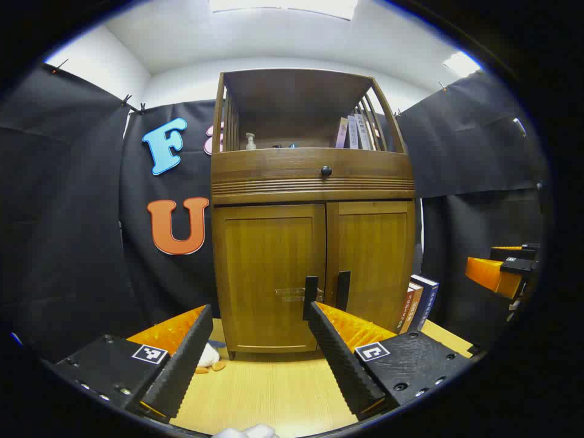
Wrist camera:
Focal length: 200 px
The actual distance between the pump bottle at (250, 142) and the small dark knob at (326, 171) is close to 42.9 centimetres.
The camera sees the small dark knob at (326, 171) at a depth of 43.8 centimetres.
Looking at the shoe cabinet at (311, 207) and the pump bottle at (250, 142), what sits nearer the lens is the shoe cabinet.
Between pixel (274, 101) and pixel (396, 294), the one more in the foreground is pixel (396, 294).
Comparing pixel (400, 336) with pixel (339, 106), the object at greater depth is pixel (339, 106).
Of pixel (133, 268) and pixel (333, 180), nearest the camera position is pixel (333, 180).
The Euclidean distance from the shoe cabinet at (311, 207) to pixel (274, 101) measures 55.8 centimetres.
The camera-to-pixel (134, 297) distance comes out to 61.6 centimetres.
